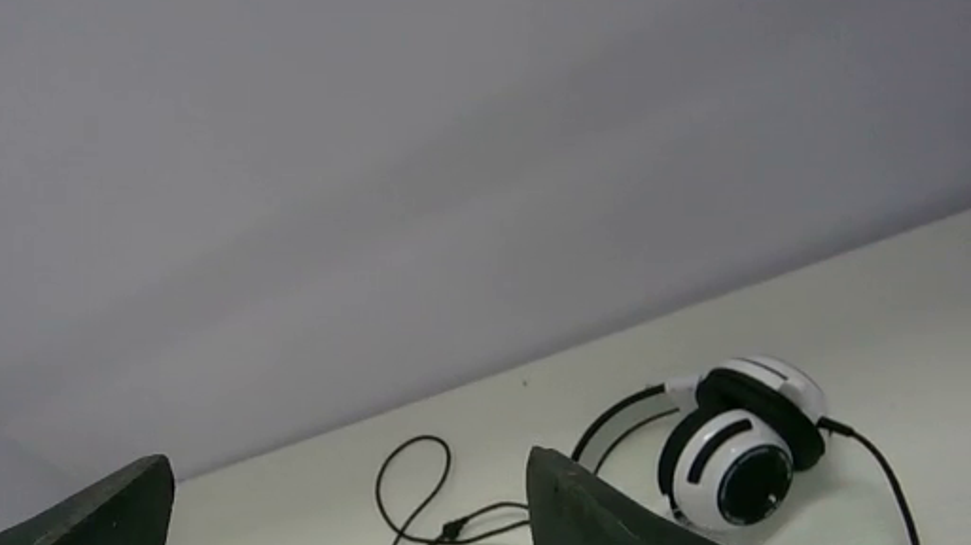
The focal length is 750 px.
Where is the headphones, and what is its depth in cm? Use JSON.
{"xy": [746, 432], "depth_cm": 53.6}
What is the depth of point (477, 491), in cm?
75.5
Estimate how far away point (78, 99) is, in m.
0.662
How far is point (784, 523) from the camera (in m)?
0.568
